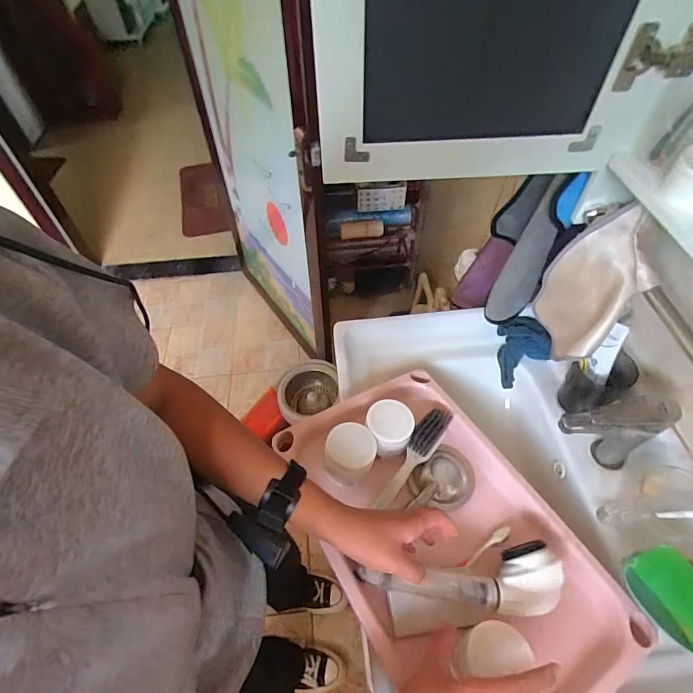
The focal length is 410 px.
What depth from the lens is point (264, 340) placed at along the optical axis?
1847 mm

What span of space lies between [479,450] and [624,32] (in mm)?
513

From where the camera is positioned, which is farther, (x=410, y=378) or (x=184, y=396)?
(x=410, y=378)

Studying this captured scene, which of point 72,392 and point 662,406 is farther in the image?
point 662,406

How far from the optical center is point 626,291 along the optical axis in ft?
1.633

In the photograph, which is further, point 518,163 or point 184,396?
point 518,163

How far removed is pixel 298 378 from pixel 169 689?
4.070ft

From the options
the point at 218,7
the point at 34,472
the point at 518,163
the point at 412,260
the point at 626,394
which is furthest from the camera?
the point at 412,260

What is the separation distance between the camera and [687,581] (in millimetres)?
463

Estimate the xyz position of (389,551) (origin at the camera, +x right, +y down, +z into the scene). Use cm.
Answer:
(4.4, 21.1, 42.6)

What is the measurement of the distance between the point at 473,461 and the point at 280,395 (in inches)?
38.69

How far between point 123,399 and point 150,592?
127 millimetres

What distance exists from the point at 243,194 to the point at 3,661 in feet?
4.857

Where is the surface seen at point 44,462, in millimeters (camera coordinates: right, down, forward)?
(-156, 60, 213)

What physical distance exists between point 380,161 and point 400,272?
1522 mm

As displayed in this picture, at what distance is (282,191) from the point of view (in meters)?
1.220

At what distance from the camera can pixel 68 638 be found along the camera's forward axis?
210 millimetres

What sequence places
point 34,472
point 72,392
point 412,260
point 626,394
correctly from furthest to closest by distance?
point 412,260 → point 626,394 → point 72,392 → point 34,472

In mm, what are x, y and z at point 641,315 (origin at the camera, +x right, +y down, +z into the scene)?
(444, -47, 622)

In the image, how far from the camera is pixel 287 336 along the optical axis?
1.845 metres

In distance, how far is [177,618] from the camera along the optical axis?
0.284 m

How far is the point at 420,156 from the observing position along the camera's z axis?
1.606ft

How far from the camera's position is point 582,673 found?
45.7cm
